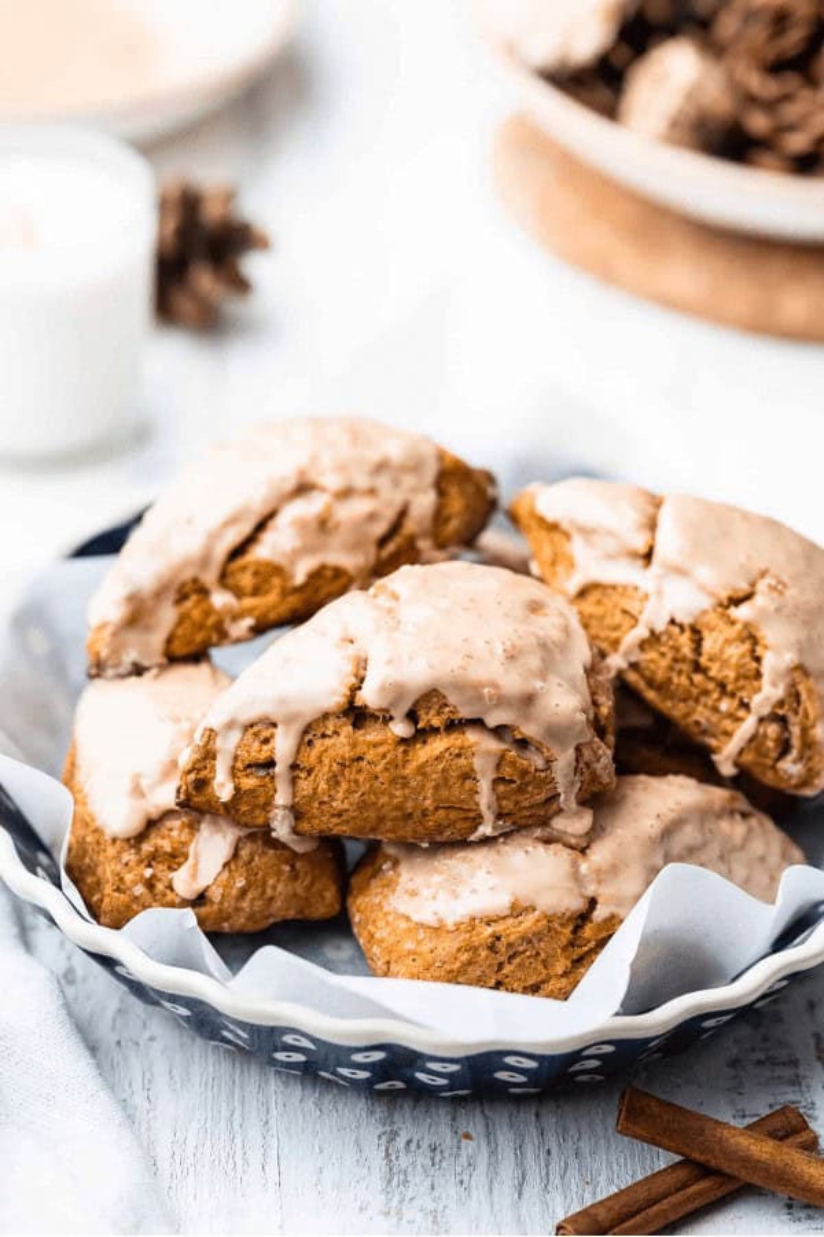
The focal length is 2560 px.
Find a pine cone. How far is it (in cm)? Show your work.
Pixel: (199, 252)
Edge pixels: (192, 326), (209, 187)
Size in the image = sqrt((209 - 192)**2 + (326 - 187)**2) = 140 px
Physical size ~ 4.8 cm
Distance from the camera = focal length * physical size / size in the image = 2560 * 4.8 / 140 = 87.8 cm
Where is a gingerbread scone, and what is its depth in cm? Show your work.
Pixel: (551, 888)
Edge pixels: (361, 942), (773, 826)
Size in the image = sqrt((773 - 361)**2 + (942 - 826)**2) = 428 px
Physical size ~ 9.2 cm
Distance from the camera = focal length * physical size / size in the image = 2560 * 9.2 / 428 = 55.0 cm
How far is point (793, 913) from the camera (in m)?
0.55
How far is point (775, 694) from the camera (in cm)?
57.3
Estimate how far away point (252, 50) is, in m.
0.93
